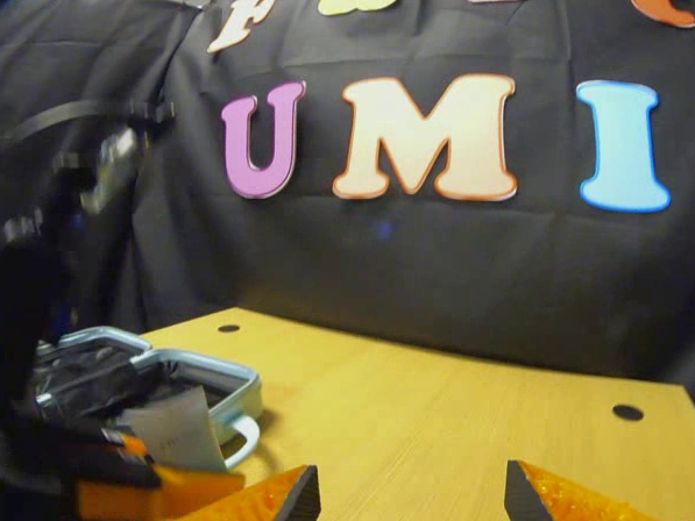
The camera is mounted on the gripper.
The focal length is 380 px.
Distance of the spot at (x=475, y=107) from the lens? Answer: 68.0 centimetres
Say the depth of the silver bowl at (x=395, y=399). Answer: not in the image
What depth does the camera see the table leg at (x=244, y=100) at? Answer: no table leg in this image
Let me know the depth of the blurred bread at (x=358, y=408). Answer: not in frame
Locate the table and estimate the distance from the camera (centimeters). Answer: (x=462, y=462), 37.2 centimetres
